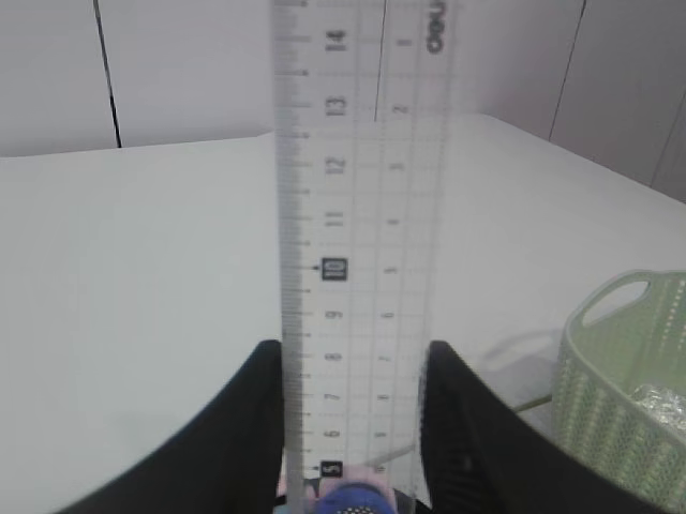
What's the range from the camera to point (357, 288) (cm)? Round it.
I'd estimate 11 centimetres.
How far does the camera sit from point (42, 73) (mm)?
676 millimetres or so.
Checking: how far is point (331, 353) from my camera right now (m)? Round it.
0.11 metres.
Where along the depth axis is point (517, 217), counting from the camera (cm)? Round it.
60 centimetres or so.
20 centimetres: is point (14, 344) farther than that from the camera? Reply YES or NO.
YES
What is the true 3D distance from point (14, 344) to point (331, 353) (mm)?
My estimate is 361 millimetres.
